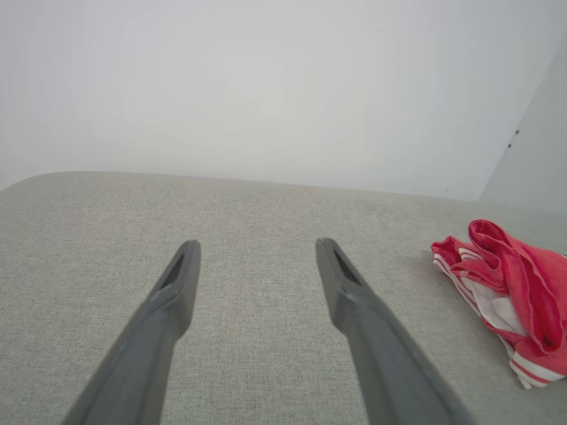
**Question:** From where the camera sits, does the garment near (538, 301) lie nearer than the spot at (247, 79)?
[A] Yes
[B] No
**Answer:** [A] Yes

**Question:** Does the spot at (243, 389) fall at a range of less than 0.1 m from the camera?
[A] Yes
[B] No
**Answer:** [B] No

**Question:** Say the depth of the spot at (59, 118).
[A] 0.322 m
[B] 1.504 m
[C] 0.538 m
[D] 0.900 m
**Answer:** [C] 0.538 m

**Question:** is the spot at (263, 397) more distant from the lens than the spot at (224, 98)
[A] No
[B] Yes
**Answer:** [A] No

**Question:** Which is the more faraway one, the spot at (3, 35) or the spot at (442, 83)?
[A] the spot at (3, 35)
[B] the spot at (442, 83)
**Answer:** [B] the spot at (442, 83)

